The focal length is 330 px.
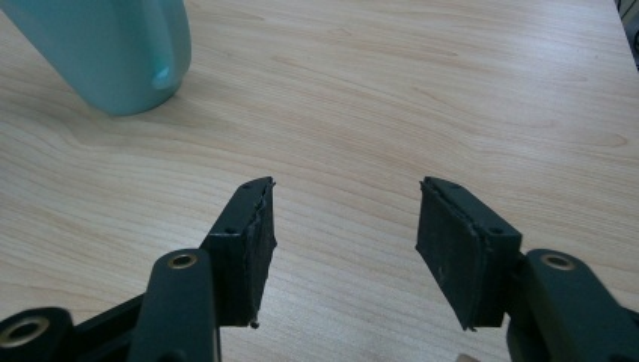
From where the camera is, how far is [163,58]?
0.676ft

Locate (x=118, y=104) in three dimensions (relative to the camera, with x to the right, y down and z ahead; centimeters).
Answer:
(-13.4, -5.1, 21.8)

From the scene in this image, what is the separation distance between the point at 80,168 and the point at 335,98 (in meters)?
0.17

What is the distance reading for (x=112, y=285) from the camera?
0.16m

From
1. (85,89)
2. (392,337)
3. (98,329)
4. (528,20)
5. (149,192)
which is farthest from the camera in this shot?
(528,20)

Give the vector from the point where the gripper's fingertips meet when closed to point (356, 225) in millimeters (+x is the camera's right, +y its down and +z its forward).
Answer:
(11, 17, 63)

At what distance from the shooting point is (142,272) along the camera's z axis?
16.0cm

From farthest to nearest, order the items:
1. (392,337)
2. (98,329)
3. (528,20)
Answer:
(528,20)
(392,337)
(98,329)

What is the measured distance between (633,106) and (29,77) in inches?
17.74

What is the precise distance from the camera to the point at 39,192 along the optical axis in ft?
0.62

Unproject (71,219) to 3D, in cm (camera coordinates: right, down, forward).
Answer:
(-13.5, 2.1, 17.8)

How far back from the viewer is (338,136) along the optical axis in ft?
0.70

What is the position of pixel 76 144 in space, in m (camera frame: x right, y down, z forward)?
(-0.158, -0.024, 0.211)

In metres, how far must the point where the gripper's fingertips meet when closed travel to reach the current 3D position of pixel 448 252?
0.04

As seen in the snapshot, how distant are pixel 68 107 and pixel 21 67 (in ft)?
0.25

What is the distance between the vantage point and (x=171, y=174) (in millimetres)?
196

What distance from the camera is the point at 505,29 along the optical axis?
0.962 ft

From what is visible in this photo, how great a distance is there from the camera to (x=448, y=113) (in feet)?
0.75

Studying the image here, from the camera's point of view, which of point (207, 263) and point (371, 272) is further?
point (371, 272)

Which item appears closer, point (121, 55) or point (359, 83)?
point (121, 55)

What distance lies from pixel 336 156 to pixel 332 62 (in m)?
0.10

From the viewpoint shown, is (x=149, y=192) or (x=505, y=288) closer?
(x=505, y=288)

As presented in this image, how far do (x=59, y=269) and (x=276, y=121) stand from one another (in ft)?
0.47

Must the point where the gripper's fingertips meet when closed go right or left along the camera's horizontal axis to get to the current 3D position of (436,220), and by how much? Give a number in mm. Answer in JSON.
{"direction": "right", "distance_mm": 24}

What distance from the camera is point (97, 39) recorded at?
18.1cm

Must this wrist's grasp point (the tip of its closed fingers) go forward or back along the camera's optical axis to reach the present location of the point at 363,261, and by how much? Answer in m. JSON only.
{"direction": "forward", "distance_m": 0.051}

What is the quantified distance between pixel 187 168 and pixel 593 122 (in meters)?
0.27
